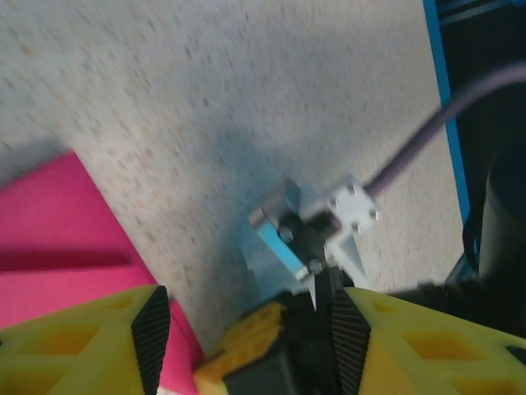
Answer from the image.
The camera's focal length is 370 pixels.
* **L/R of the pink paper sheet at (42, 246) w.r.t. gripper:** left
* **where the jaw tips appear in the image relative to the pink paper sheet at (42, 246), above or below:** below
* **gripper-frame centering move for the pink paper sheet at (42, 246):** 9.2 centimeters left, then 3.1 centimeters down
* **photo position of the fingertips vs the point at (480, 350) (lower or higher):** higher
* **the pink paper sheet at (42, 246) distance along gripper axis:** 5.8 centimeters
